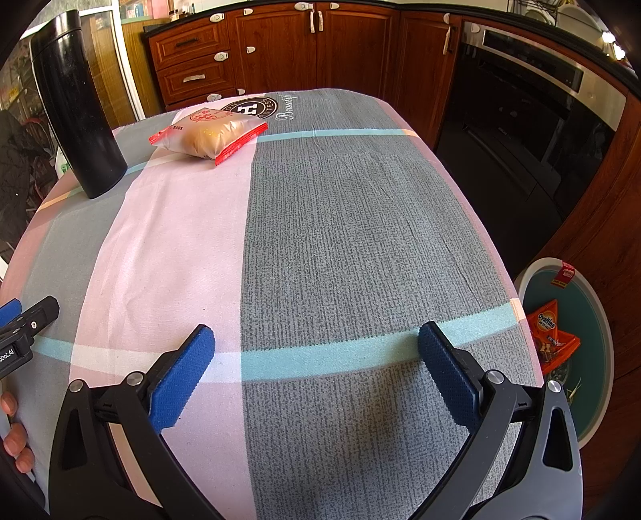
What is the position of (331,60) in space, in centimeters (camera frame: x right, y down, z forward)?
(7.0, -96.3, 91.9)

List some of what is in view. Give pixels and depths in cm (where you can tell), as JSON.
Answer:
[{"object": "round white-rimmed bin", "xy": [601, 320]}, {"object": "puffy clear plastic bread packet", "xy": [210, 134]}, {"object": "orange wrapper", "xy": [547, 324]}, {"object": "woven tablecloth", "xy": [341, 240], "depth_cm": 14.6}]

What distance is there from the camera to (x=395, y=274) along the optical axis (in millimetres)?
131

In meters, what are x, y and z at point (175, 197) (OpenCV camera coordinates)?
(-0.115, -0.049, 0.173)

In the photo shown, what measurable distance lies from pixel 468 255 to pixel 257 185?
157 mm

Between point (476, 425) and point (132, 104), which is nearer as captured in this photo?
point (476, 425)

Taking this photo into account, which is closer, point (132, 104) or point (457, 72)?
point (457, 72)

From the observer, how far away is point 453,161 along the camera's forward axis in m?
0.749

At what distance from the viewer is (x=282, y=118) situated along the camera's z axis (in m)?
0.255

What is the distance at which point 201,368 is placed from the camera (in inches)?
3.60

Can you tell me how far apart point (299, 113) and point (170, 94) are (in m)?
1.196

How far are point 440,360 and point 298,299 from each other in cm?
7.4

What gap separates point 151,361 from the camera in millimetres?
100

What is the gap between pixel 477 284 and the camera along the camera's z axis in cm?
12.5

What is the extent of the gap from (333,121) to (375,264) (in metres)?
0.193

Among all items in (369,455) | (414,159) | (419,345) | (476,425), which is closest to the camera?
(476,425)

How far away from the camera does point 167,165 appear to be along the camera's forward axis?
8.12 inches

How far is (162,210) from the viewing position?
0.165m
